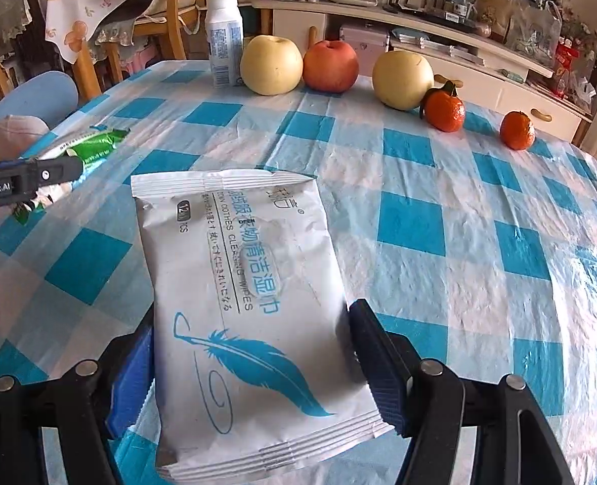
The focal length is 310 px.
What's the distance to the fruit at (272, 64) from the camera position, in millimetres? The estimated depth of the fruit at (272, 64) from the camera is 319 millimetres.
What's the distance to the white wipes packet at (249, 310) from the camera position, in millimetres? The estimated depth of the white wipes packet at (249, 310) from the camera is 105 millimetres.
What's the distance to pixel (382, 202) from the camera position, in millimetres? The estimated depth of pixel (382, 202) from the camera is 246 millimetres.
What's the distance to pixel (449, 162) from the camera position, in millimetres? The estimated depth of pixel (449, 162) from the camera is 291 millimetres.
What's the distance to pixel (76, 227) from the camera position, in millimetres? The estimated depth of pixel (76, 227) from the camera is 206 millimetres.
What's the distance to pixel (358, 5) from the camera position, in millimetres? The estimated depth of pixel (358, 5) from the camera is 1067 millimetres.
